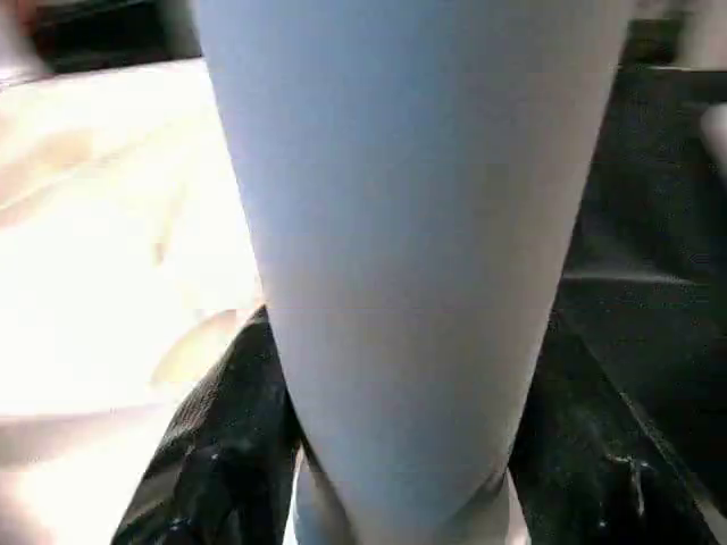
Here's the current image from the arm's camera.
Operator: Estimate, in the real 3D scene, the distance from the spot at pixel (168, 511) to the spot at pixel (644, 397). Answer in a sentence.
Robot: The spot at pixel (168, 511) and the spot at pixel (644, 397) sit about 209 mm from each other.
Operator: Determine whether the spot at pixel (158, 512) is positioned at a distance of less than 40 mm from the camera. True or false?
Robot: false
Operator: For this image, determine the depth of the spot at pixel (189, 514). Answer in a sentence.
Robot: Relative to the camera, the spot at pixel (189, 514) sits at a depth of 55 mm.
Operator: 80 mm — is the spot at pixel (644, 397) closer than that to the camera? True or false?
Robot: false
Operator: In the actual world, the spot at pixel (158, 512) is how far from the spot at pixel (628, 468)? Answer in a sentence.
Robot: In the real scene, the spot at pixel (158, 512) and the spot at pixel (628, 468) are separated by 60 mm, point to point.
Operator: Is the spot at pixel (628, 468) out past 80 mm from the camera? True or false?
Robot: false
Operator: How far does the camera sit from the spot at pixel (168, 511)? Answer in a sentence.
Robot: In camera coordinates, the spot at pixel (168, 511) has a depth of 55 mm.
